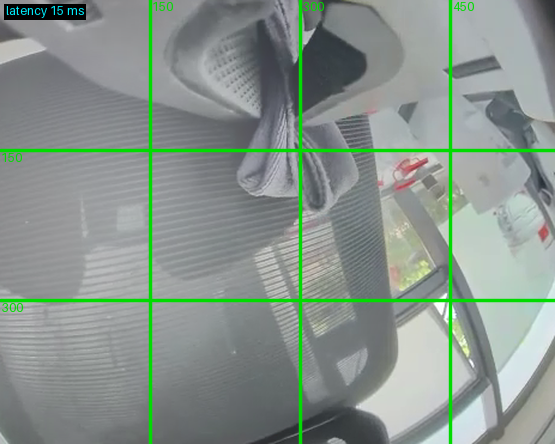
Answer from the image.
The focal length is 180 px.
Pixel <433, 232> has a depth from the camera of 95.5 cm.
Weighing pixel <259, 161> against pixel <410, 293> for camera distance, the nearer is pixel <259, 161>.
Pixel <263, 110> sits 9.3 cm from the camera.
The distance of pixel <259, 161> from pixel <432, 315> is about 148.9 cm.
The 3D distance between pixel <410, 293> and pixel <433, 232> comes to 42.2 cm.
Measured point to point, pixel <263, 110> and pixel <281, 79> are 2.1 cm apart.
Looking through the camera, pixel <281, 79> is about 8.7 cm away.
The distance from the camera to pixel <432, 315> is 92.6 cm.
